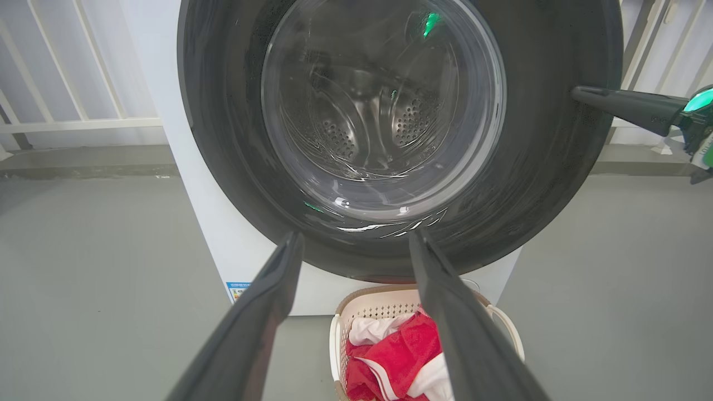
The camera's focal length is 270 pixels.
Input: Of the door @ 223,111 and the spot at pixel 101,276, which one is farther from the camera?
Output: spot at pixel 101,276
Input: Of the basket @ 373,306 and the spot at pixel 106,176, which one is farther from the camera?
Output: spot at pixel 106,176
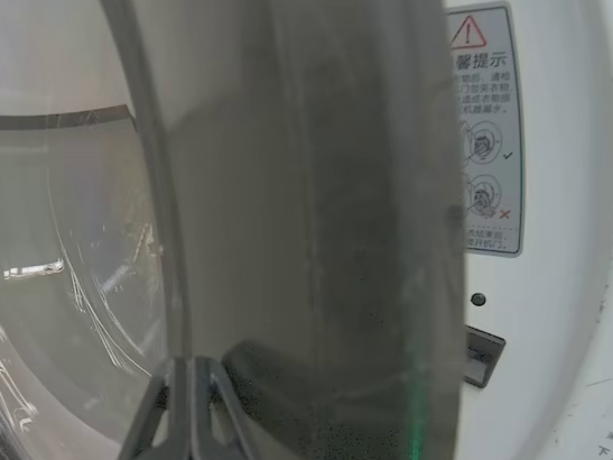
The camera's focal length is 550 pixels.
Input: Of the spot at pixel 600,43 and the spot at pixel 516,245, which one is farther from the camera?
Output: spot at pixel 516,245
